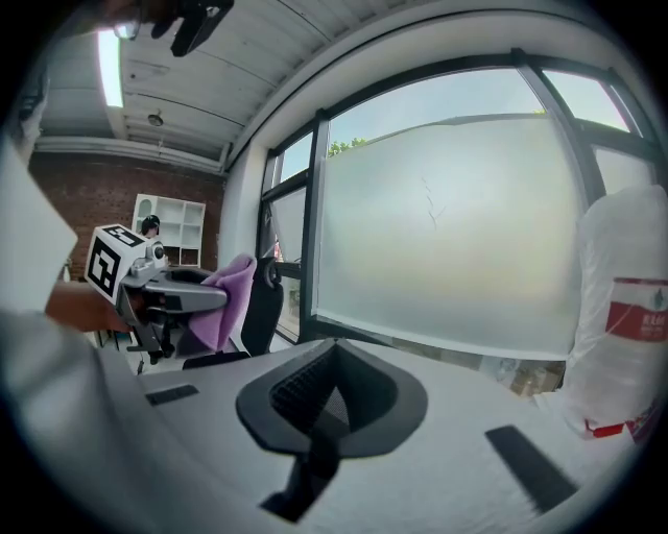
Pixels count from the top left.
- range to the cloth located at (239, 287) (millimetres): 177
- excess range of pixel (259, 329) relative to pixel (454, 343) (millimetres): 161
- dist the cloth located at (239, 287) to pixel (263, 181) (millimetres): 2044
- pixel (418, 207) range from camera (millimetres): 767
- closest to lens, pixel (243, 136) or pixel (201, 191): pixel (243, 136)
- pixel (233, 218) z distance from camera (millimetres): 1693
